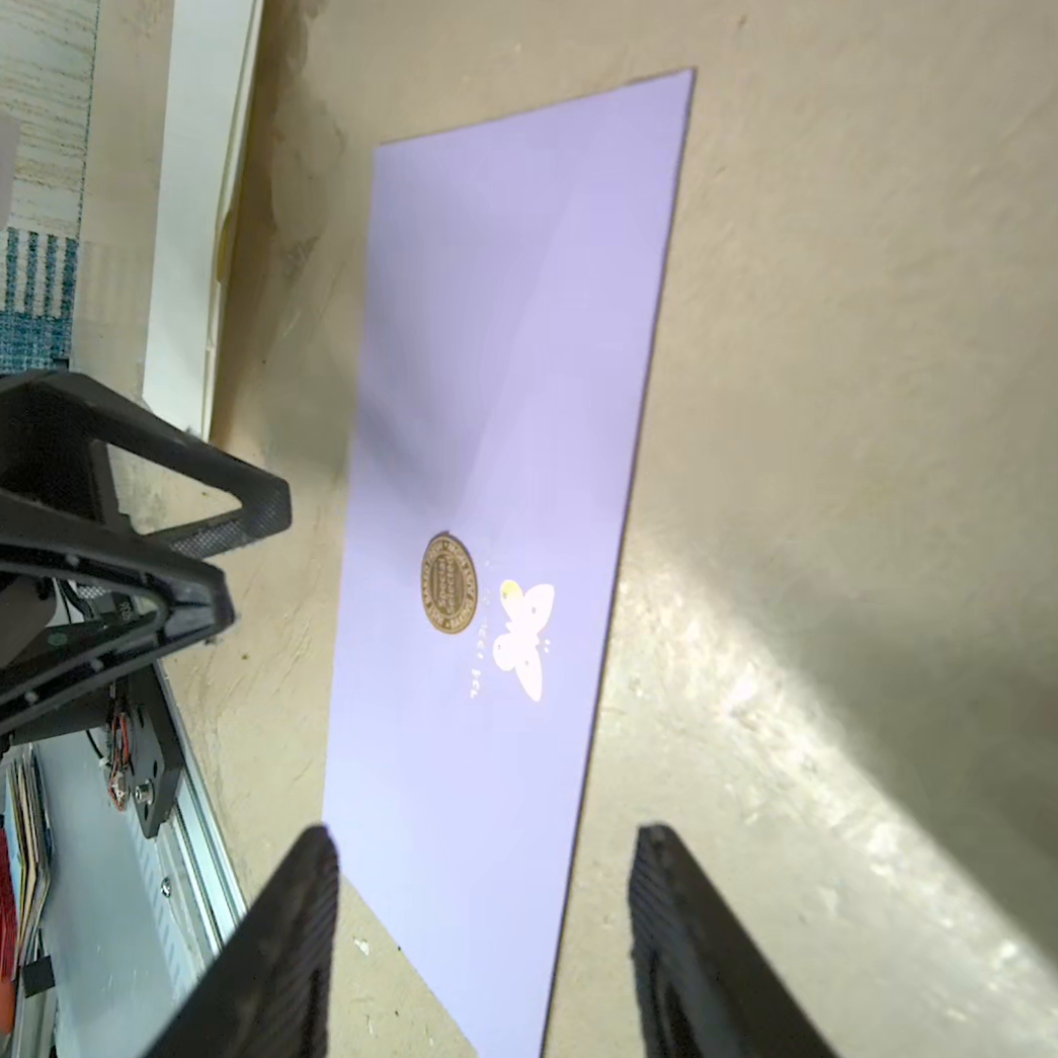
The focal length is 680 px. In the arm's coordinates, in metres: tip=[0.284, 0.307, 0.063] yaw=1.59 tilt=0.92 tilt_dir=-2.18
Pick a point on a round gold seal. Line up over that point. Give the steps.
Round gold seal: pixel (449, 583)
Going straight down, the gripper lands at: (686, 781)
Error right in the picture ≈ -0.071 m
Error up in the picture ≈ 0.030 m
Picture right, in the arm's axes = (cos(yaw), sin(yaw)) = (cos(1.59), sin(1.59)) = (-0.019, 1.000)
Picture up, in the arm's axes = (-sin(yaw), cos(yaw)) = (-1.000, -0.019)
Move = error right * picture right + error up * picture up = -0.071 * (-0.019, 1.000) + 0.030 * (-1.000, -0.019) = (-0.029, -0.072) m
New position = tip + move = (0.284, 0.307) + (-0.029, -0.072) = (0.255, 0.235) m
Distance to move = sqrt((-0.029)^2 + (-0.072)^2) = 0.078 m
Lined up to begin with (within 0.02 m)? 0.078 >= 0.02, so no
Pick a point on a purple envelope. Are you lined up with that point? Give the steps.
Purple envelope: pixel (523, 208)
Going straight down, the gripper lands at: (686, 781)
Error right in the picture ≈ -0.039 m
Error up in the picture ≈ 0.115 m
Picture right, in the arm's axes = (cos(yaw), sin(yaw)) = (cos(1.59), sin(1.59)) = (-0.019, 1.000)
Picture up, in the arm's axes = (-sin(yaw), cos(yaw)) = (-1.000, -0.019)
Move = error right * picture right + error up * picture up = -0.039 * (-0.019, 1.000) + 0.115 * (-1.000, -0.019) = (-0.114, -0.041) m
New position = tip + move = (0.284, 0.307) + (-0.114, -0.041) = (0.170, 0.266) m
Distance to move = sqrt((-0.114)^2 + (-0.041)^2) = 0.121 m
Lined up (within 0.02 m)? 0.121 >= 0.02, so no
